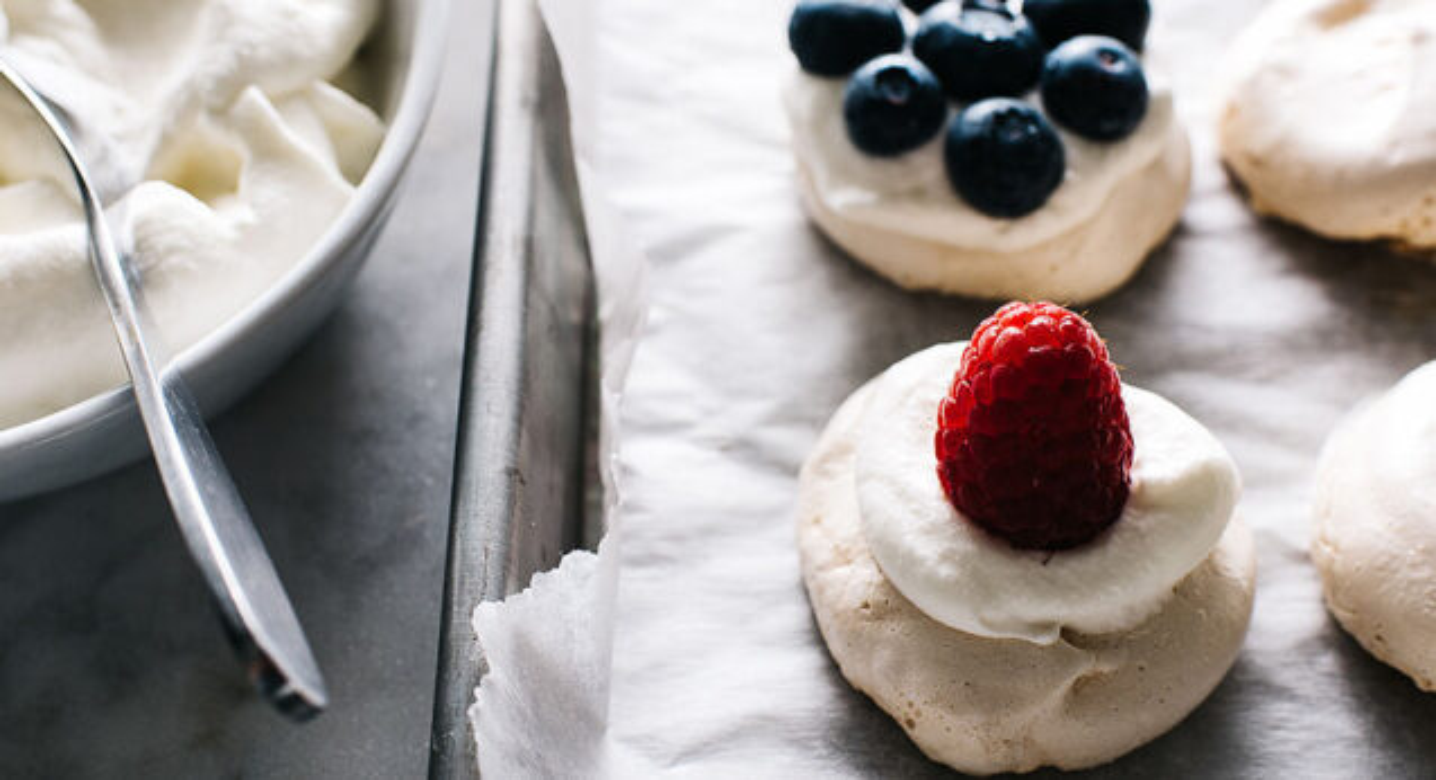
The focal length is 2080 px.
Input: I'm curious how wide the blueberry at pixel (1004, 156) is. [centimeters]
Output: 1.6
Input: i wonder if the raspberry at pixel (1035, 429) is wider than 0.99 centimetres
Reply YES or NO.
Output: YES
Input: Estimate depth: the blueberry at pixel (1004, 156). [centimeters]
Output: 27.6
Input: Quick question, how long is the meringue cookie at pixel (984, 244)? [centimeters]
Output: 5.3
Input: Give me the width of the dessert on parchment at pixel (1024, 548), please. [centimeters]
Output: 5.4
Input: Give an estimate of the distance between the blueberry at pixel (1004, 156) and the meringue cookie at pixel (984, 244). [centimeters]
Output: 1.7
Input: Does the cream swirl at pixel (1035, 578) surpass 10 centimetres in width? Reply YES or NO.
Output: NO
